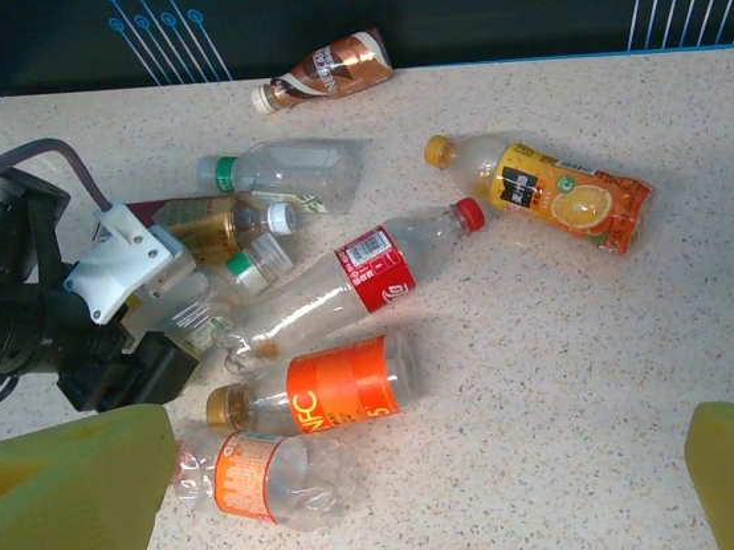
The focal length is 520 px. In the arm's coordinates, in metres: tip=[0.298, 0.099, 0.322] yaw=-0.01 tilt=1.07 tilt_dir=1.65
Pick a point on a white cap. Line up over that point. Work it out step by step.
White cap: at (281, 218)
Where the gripper would land: (505, 547)
Error right in the picture ≈ -0.177 m
Error up in the picture ≈ 0.258 m
Picture right, in the arm's axes = (cos(yaw), sin(yaw)) = (cos(-0.01), sin(-0.01)) = (1.000, -0.010)
Picture up, in the arm's axes = (-sin(yaw), cos(yaw)) = (0.010, 1.000)
Move = error right · picture right + error up · picture up = -0.177 · (1.000, -0.010) + 0.258 · (0.010, 1.000) = (-0.174, 0.260) m
New position = tip + move = (0.298, 0.099) + (-0.174, 0.260) = (0.124, 0.359) m
Length of the move = √((-0.174)² + 0.260²) = 0.313 m
Lined up to begin with (within 0.02 m)? 0.313 ≥ 0.02, so no
